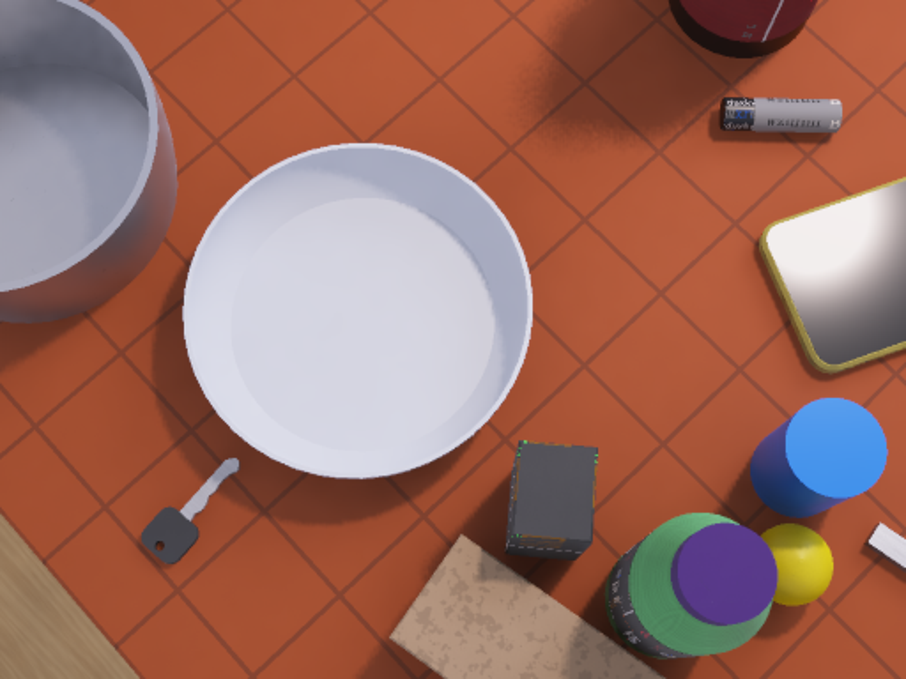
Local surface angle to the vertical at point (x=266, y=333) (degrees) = 90
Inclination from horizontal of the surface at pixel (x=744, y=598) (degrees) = 0
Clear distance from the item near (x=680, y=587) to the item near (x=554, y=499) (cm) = 1.4
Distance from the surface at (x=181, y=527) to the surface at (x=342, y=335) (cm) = 10.2
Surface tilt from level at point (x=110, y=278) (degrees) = 84
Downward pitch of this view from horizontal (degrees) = 75
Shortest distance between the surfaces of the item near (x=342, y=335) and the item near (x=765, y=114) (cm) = 10.8
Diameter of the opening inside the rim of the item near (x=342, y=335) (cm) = 13.6
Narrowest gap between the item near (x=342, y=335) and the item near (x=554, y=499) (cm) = 1.8
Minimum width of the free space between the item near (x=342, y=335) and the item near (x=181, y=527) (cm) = 1.4
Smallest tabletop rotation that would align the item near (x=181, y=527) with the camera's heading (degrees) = 41
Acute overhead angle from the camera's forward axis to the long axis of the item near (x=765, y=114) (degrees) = 87
